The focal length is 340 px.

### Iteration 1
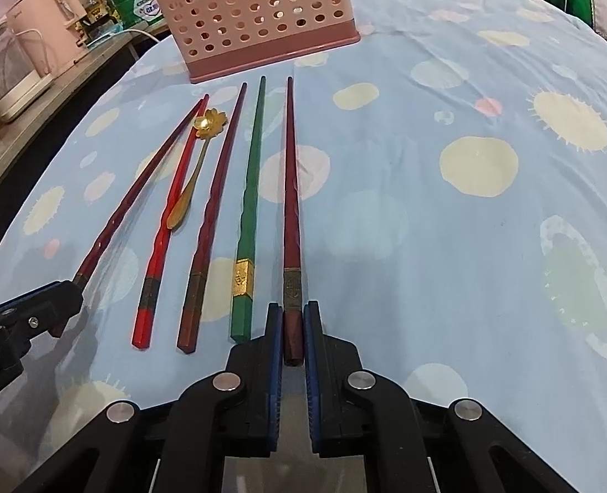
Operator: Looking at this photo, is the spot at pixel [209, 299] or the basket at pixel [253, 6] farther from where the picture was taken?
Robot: the basket at pixel [253, 6]
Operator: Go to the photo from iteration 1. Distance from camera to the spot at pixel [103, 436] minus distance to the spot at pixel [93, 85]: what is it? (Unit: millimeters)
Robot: -489 mm
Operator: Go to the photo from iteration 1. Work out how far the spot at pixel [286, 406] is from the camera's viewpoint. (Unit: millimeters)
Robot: 119 mm

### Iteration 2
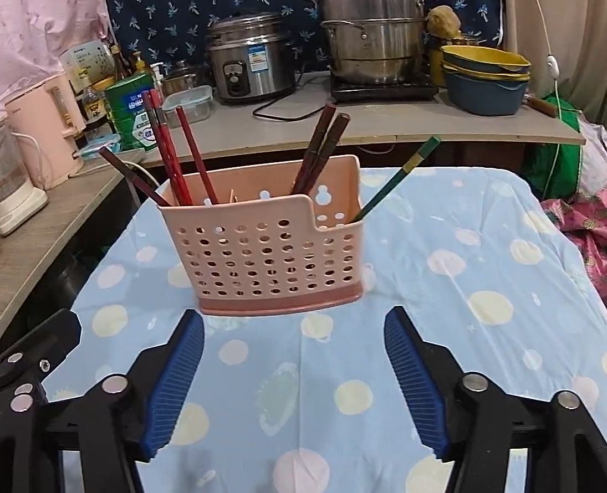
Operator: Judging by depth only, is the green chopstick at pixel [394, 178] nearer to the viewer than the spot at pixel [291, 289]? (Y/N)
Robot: Y
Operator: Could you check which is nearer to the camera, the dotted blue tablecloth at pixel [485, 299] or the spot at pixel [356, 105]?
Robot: the dotted blue tablecloth at pixel [485, 299]
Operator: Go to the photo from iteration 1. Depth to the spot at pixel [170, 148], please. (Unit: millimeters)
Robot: 252 mm
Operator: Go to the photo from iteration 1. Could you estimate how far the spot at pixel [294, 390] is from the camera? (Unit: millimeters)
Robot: 122 mm
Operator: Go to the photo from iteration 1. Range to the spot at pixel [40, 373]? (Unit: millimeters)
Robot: 154 mm
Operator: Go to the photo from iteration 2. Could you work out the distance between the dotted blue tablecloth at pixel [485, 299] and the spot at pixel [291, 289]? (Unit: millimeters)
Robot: 216 mm
